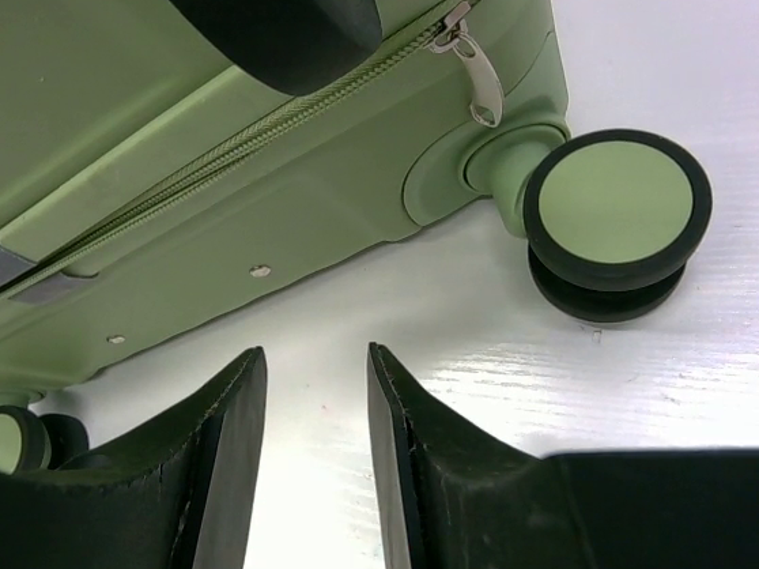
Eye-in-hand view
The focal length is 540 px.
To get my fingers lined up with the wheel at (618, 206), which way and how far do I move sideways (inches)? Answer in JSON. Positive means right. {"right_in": 4}
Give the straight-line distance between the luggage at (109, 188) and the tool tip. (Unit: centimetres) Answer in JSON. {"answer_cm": 8}
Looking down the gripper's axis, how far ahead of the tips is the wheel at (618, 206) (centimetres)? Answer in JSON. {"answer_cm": 5}
